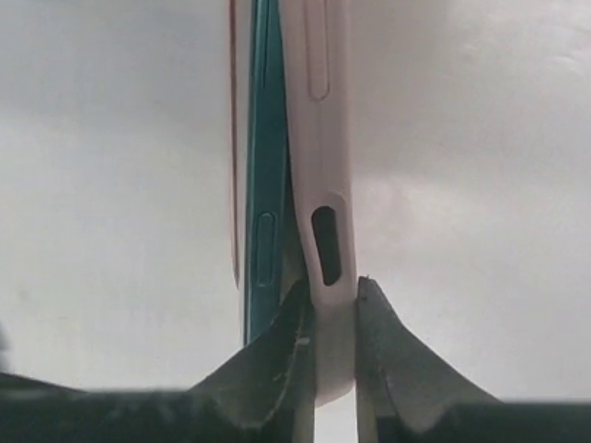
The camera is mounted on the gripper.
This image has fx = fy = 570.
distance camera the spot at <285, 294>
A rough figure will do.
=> Roughly 13 cm.
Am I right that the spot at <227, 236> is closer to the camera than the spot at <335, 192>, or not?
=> No.
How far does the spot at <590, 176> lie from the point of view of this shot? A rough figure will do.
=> Roughly 17 cm.
